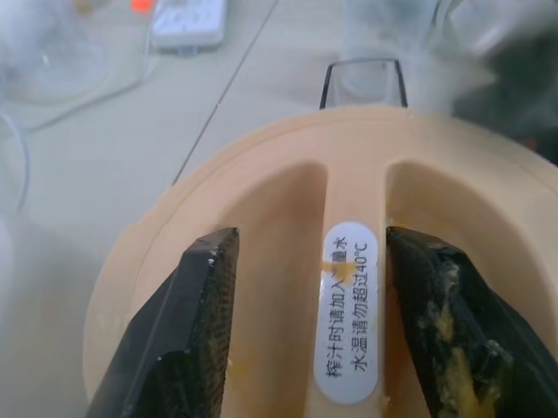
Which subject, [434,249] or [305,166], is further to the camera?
[305,166]

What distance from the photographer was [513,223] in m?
0.10

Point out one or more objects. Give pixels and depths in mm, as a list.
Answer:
- white sticker (346, 308): 84 mm

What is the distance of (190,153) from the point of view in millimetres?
340

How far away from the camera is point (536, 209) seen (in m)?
0.10

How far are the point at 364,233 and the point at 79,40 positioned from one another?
1.579 feet

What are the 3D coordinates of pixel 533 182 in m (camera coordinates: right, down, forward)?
(0.073, -0.008, 0.104)

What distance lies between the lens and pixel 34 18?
0.39 meters

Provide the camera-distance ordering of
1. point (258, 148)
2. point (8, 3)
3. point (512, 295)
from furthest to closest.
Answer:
point (8, 3)
point (258, 148)
point (512, 295)

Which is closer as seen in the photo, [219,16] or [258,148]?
[258,148]

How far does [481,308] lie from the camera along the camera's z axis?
64 mm

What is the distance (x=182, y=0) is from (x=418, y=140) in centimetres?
44.1

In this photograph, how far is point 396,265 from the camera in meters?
0.09

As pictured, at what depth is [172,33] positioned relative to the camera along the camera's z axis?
42.9 cm

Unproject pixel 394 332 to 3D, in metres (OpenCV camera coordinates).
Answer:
(0.026, 0.028, 0.084)

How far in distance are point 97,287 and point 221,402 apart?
1.96 inches

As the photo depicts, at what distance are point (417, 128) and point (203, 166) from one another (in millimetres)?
72

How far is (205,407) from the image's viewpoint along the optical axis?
6.3 centimetres
